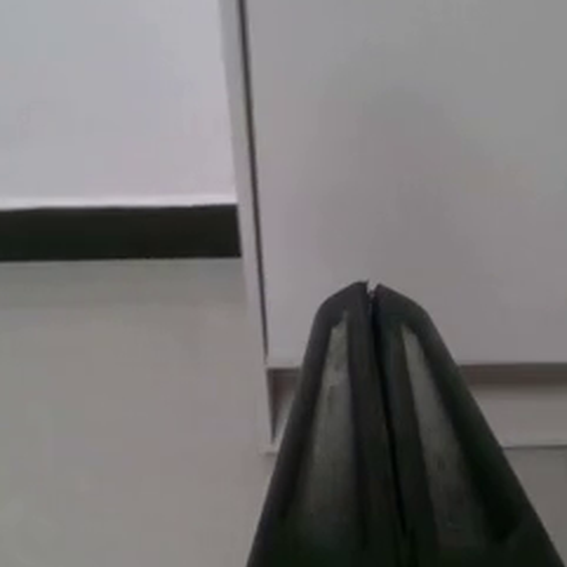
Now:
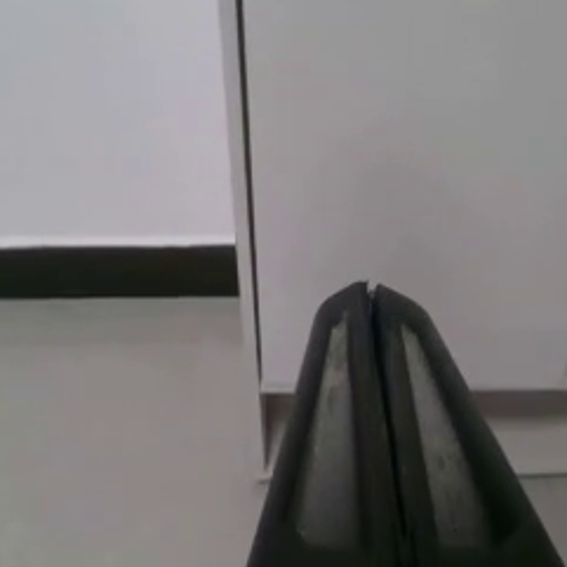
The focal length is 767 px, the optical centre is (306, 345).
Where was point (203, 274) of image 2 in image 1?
[207, 234]
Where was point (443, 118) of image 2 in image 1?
[465, 79]
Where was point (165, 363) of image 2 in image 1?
[168, 330]
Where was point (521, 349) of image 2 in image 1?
[541, 322]
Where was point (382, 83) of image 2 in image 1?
[398, 41]
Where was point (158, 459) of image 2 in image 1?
[162, 432]
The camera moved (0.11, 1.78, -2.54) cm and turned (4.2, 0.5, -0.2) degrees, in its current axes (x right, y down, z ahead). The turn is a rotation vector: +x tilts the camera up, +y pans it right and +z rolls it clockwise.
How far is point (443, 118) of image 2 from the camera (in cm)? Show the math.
In image 1: (465, 79)
Lens distortion: small
Without the rotation = (465, 79) rotated by (-4.2, -0.5, 0.2) degrees = (455, 141)
Parallax in y = 141 − 118 = 23 px
Pixels from centre = 141 − 345 = -204 px
Depth = (focal length × move down − pixels from centre × move ahead) ÷ parallax = (767 × 1.78 − (-204) × (-2.54)) ÷ 23 = (1365.26 − 518.16) ÷ 23 = 847.1 ÷ 23 = 36.8 cm
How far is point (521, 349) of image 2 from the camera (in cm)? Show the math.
In image 1: (541, 322)
Lens distortion: small
Without the rotation = (541, 322) rotated by (-4.2, -0.5, 0.2) degrees = (534, 379)
Parallax in y = 379 − 349 = 30 px
Pixels from centre = 379 − 345 = 34 px
Depth = (focal length × move down − pixels from centre × move ahead) ÷ parallax = (767 × 1.78 − 34 × (-2.54)) ÷ 30 = (1365.26 − (-86.36)) ÷ 30 = 1451.62 ÷ 30 = 48.4 cm
